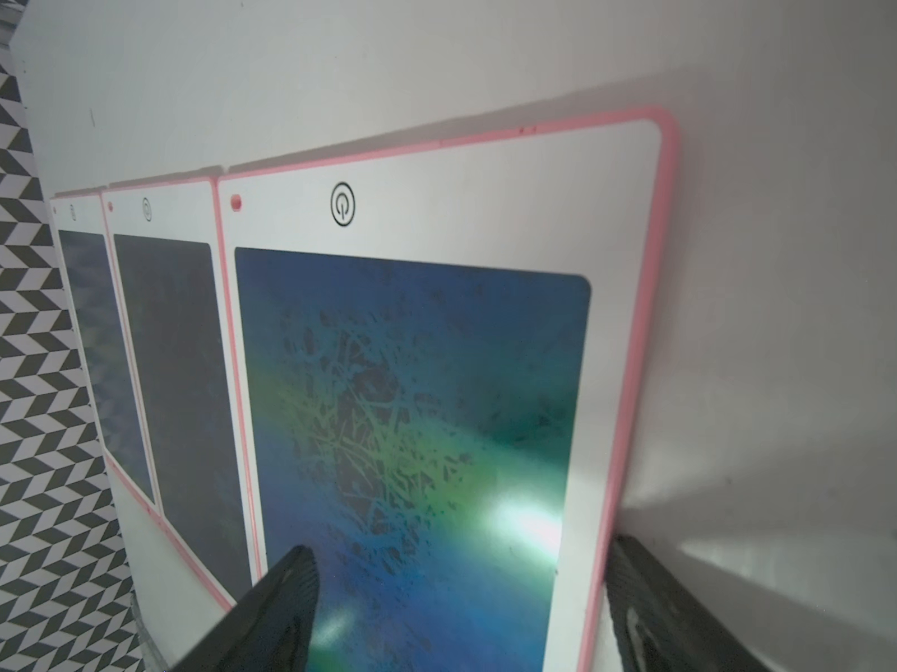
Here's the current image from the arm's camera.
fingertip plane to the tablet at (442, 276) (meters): 0.040
